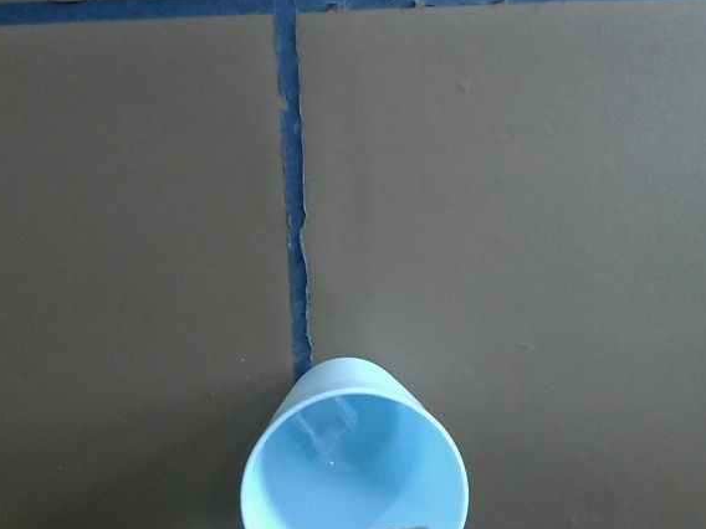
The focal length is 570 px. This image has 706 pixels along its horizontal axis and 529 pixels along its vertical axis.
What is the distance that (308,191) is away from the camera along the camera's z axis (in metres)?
0.264

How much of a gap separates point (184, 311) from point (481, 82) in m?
0.172

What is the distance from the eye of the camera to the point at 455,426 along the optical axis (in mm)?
277

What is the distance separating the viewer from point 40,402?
0.268 metres

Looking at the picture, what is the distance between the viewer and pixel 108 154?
0.848ft

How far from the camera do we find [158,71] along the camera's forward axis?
256 millimetres

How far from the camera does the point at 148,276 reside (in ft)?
0.867

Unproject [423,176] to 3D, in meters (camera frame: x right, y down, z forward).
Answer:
(0.032, -0.040, 0.265)

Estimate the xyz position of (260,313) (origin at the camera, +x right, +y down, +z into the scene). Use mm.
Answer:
(-43, 23, 268)

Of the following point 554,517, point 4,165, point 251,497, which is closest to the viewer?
point 251,497

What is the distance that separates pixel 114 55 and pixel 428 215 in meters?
0.157

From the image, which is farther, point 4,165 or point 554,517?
point 554,517

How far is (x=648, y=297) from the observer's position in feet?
0.903

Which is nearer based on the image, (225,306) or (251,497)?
(251,497)

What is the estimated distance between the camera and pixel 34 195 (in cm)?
25.9

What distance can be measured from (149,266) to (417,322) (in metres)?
0.127

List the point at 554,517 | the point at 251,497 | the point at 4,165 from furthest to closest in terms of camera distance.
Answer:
the point at 554,517 > the point at 4,165 > the point at 251,497

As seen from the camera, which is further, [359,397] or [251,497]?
[359,397]

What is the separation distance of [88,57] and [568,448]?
288 millimetres

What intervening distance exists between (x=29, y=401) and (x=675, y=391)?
0.309 meters

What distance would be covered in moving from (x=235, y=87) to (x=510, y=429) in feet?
0.675

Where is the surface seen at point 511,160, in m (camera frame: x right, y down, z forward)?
(0.073, -0.048, 0.266)

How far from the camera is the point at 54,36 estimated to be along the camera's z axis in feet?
0.829
